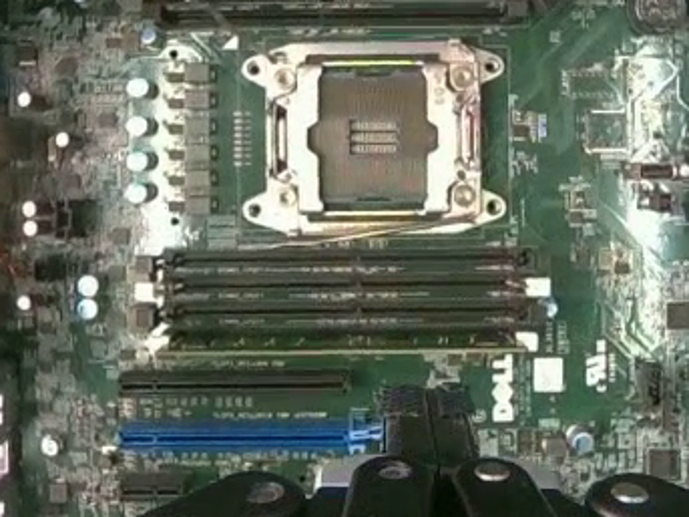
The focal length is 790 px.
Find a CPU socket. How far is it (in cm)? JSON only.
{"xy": [370, 123], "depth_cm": 31.2}
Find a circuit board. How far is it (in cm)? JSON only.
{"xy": [254, 250], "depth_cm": 31.2}
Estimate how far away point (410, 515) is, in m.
0.093
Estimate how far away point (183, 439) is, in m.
0.304
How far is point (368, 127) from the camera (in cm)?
31.1
